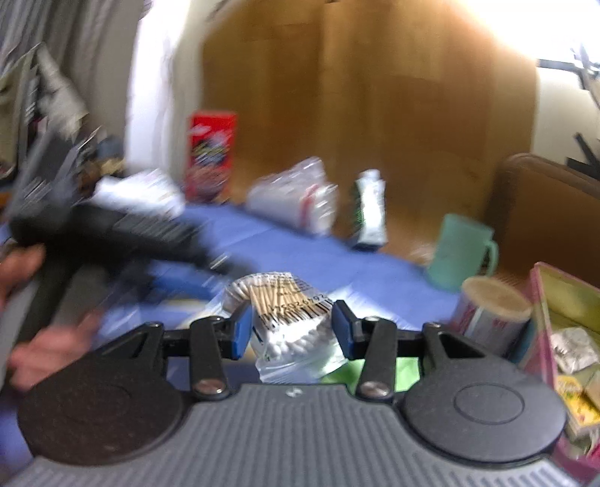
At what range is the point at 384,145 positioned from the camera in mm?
467

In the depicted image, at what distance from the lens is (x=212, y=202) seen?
22.22 inches

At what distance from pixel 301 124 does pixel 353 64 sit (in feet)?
0.547

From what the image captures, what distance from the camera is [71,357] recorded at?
12.5 cm

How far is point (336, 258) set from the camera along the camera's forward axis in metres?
0.393

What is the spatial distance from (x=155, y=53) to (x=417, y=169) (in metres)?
0.769

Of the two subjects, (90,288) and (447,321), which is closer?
(90,288)

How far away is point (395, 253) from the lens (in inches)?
17.78

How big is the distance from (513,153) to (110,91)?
108.1cm

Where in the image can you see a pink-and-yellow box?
(563, 337)

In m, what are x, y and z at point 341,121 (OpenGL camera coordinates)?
(0.100, 0.229, -0.497)

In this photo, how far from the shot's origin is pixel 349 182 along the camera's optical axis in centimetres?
52.4

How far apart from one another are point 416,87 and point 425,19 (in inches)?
5.68

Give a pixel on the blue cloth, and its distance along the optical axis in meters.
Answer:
[337,262], 0.383 meters

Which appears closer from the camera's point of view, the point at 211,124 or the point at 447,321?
the point at 447,321

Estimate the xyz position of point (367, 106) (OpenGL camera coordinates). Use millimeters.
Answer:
(143, 249, -462)

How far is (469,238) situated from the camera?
0.335 metres

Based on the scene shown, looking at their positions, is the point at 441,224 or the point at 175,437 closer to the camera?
the point at 175,437

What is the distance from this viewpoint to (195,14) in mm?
599
